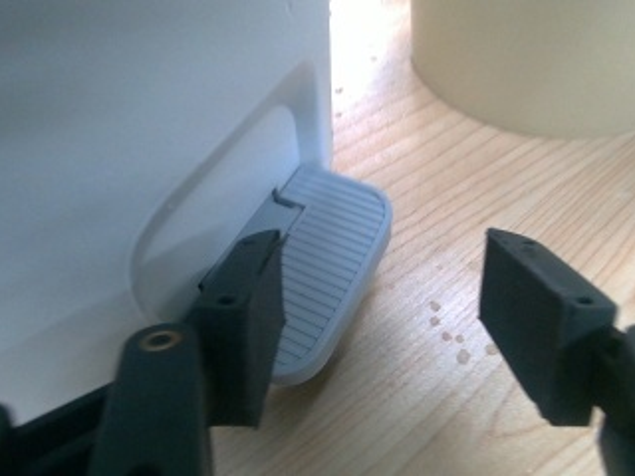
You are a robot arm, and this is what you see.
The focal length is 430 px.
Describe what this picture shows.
A black two-fingered gripper is positioned near a grey ridged pedal at the base of a white object, on a light wood-grain surface with a cream-coloured rounded object behind.

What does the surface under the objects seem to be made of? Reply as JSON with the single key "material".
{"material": "wood"}

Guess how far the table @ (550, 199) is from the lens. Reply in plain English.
Estimated at 16.8cm.

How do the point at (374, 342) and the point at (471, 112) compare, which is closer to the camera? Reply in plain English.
Looks like the point at (374, 342).

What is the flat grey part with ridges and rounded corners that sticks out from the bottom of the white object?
It looks like a pedal.

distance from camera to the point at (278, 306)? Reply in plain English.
About 9.5cm from the camera.

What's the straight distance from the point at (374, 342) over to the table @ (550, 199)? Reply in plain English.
The distance is about 9.4cm.

